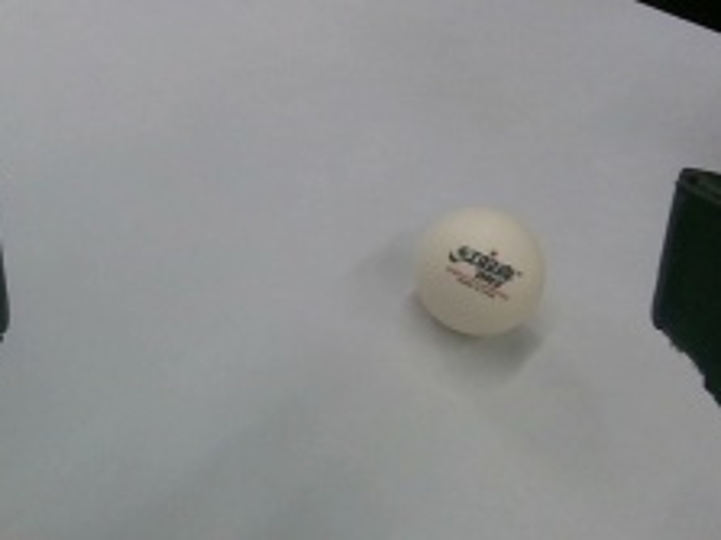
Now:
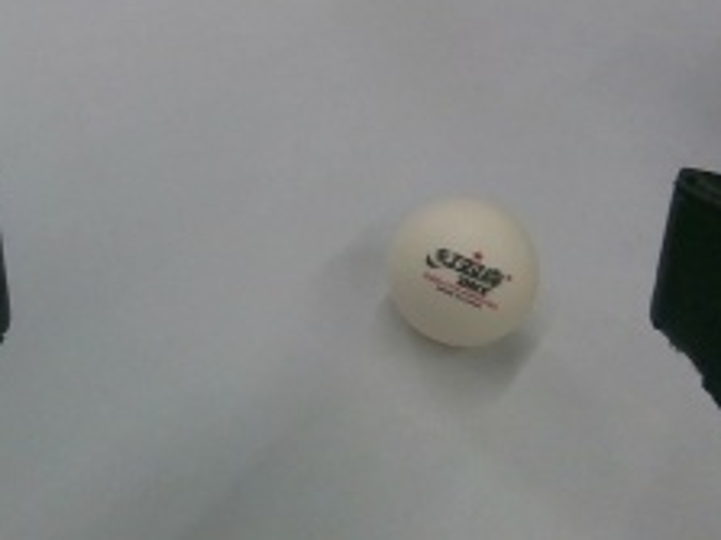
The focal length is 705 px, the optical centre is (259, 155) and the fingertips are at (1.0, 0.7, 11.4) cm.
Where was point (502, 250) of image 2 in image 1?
[515, 250]
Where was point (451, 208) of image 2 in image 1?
[469, 214]
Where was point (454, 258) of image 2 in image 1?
[473, 254]
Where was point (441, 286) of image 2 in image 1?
[461, 278]
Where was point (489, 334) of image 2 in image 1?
[502, 324]
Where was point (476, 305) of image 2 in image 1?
[491, 295]
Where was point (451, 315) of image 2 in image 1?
[468, 304]
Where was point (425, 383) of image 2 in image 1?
[442, 368]
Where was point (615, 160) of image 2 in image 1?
[619, 189]
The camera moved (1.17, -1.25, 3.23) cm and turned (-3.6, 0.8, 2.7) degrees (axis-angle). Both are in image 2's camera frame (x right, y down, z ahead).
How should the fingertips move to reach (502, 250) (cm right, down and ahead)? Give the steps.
Same point in image 1: (515, 250)
Lens distortion: small
Corrected for the turn = (515, 250) rotated by (3.6, -0.8, -2.7) degrees = (506, 193)
Parallax in y = 193 − 250 = -57 px
Pixels from centre = 193 − 155 = 38 px
Depth = (focal length × move down − pixels from centre × move ahead) / parallax = (705 × (-1.25) − 38 × 3.23) / (-57) = (-881.25 − 122.74) / (-57) = -1003.99 / (-57) = 17.6 cm
Right of the camera = (x − centre x) × depth / focal length = (502 − 259) × 17.6 / 705 = 6.1 cm
Down from the camera = (y − centre y) × depth / focal length = (250 − 155) × 17.6 / 705 = 2.4 cm
From the fingertips = (right, down, depth) − fingertips = (6.1, 2.4, 17.6) − (1.0, 0.7, 11.4) = (5.1, 1.7, 6.2) cm
Between the fingers? no
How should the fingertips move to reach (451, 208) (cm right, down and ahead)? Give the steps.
Same point in image 1: (469, 214)
Lens distortion: small
Corrected for the turn = (469, 214) rotated by (3.6, -0.8, -2.7) degrees = (459, 160)
Parallax in y = 160 − 208 = -48 px
Pixels from centre = 160 − 155 = 5 px
Depth = (focal length × move down − pixels from centre × move ahead) / parallax = (705 × (-1.25) − 5 × 3.23) / (-48) = (-881.25 − 16.15) / (-48) = -897.4 / (-48) = 18.7 cm
Right of the camera = (x − centre x) × depth / focal length = (451 − 259) × 18.7 / 705 = 5.1 cm
Down from the camera = (y − centre y) × depth / focal length = (208 − 155) × 18.7 / 705 = 1.4 cm
From the fingertips = (right, down, depth) − fingertips = (5.1, 1.4, 18.7) − (1.0, 0.7, 11.4) = (4.1, 0.7, 7.3) cm
Between the fingers? no
